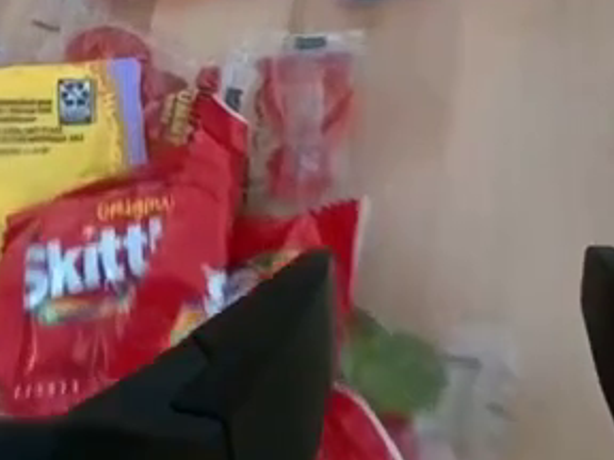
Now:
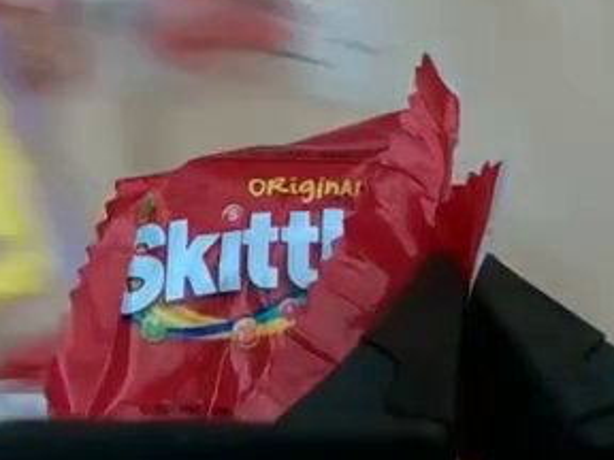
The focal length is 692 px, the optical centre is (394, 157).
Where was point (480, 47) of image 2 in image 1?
[607, 221]
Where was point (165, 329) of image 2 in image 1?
moved
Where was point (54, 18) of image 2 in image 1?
[196, 81]
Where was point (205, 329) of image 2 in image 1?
moved
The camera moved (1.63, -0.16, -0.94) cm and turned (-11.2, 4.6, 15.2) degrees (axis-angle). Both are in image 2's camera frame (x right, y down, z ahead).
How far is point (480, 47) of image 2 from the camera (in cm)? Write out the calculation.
Same point in image 1: (607, 221)
Lens distortion: small
With the camera's turn undone = (607, 221) rotated by (11.2, -4.6, -15.2) degrees = (541, 37)
Shift in x = 541 − 480 = 61 px
Pixels from centre = 541 − 394 = 147 px
Depth = (focal length × move right − pixels from centre × move ahead) / shift = (692 × 1.63 − 147 × (-0.94)) / 61 = (1127.96 − (-138.18)) / 61 = 1266.14 / 61 = 20.8 cm
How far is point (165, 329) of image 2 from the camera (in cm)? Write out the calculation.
Same point in image 1: it moved, so can't triangulate
Depth ≈ 11.1 cm
